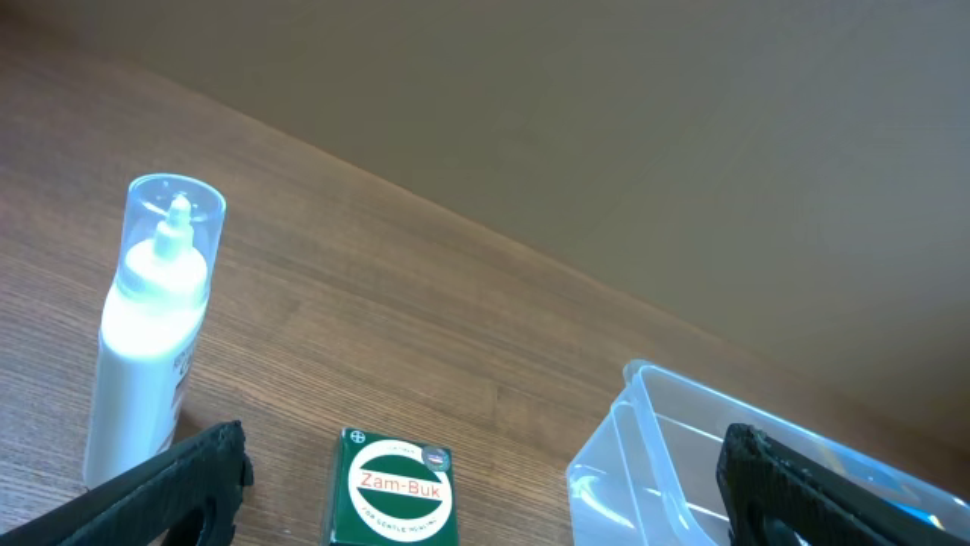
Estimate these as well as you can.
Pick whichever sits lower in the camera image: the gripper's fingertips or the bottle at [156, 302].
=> the gripper's fingertips
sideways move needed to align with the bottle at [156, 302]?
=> 10.7 cm left
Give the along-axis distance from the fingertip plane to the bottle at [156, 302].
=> 6.8 cm
